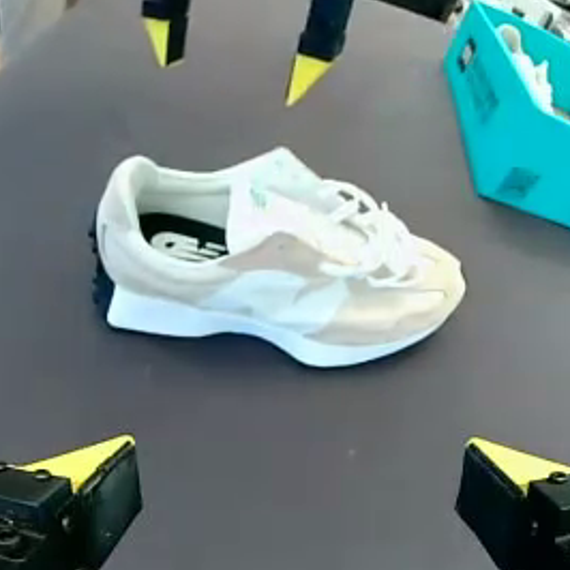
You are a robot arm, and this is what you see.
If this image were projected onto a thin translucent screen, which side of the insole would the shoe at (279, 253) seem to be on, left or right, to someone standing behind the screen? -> Left.
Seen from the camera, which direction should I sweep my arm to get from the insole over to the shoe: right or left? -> Right.
